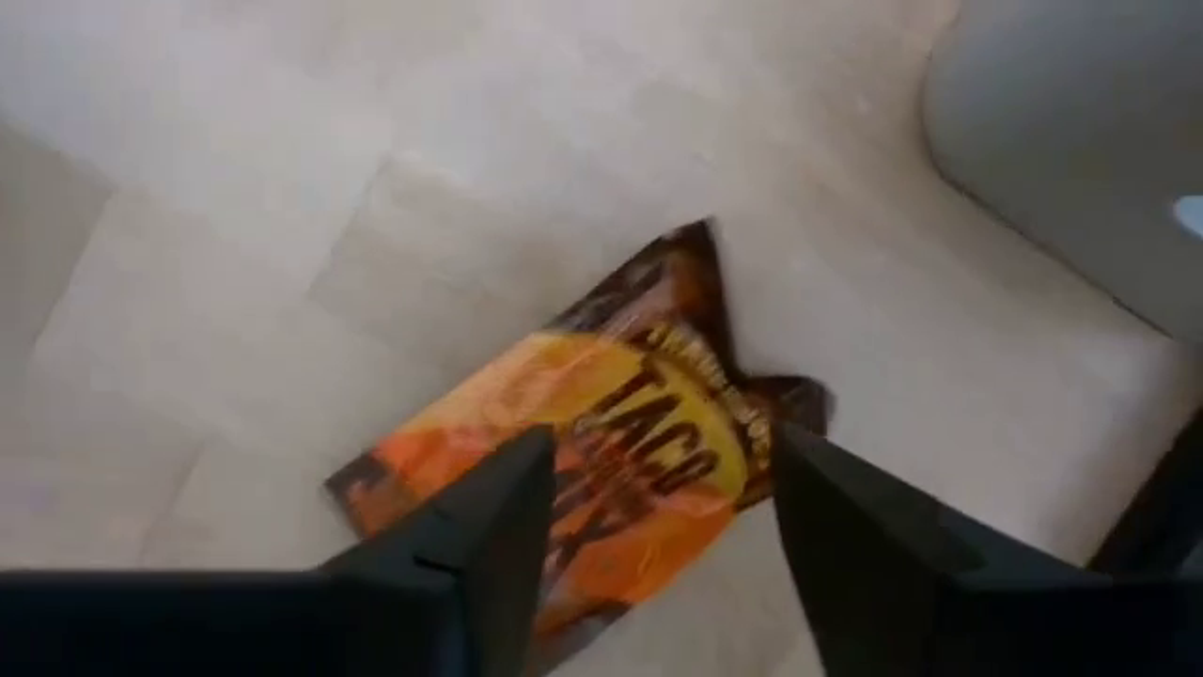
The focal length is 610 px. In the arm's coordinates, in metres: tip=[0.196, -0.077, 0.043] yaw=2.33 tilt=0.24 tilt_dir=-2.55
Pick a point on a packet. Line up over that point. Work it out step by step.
Packet: pixel (624, 375)
Spot straight below the gripper: (645, 401)
Offset right in the image ≈ -0.005 m
Offset up in the image ≈ 0.006 m
Image right, in the arm's axes = (cos(yaw), sin(yaw)) = (cos(2.33), sin(2.33)) = (-0.688, 0.725)
Image up, in the arm's axes = (-sin(yaw), cos(yaw)) = (-0.725, -0.688)
Move = offset right · image right + offset up · image up = -0.005 · (-0.688, 0.725) + 0.006 · (-0.725, -0.688) = (-0.001, -0.008) m
New position = tip + move = (0.196, -0.077) + (-0.001, -0.008) = (0.195, -0.085) m
Distance to move = √((-0.001)² + (-0.008)²) = 0.008 m
Lined up before the move (within 0.02 m)? 0.008 < 0.02, so yes
